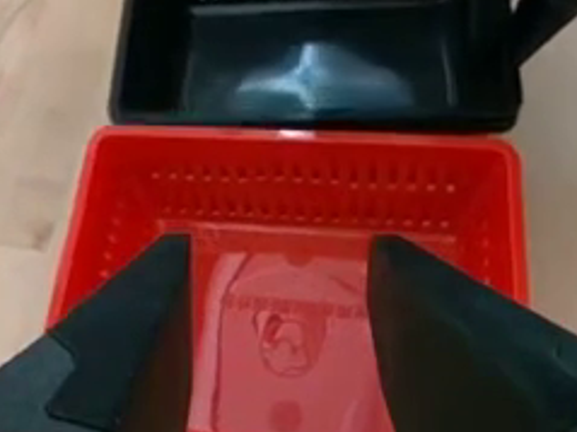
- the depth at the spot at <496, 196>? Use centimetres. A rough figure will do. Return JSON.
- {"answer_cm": 28}
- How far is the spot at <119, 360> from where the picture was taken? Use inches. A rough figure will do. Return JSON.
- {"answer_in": 3}
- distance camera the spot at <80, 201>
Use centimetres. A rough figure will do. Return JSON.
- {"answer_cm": 27}
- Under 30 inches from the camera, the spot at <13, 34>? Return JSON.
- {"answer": true}
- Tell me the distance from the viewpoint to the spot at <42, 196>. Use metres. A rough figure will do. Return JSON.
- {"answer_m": 0.36}
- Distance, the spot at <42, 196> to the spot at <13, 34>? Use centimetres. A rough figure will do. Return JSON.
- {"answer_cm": 10}
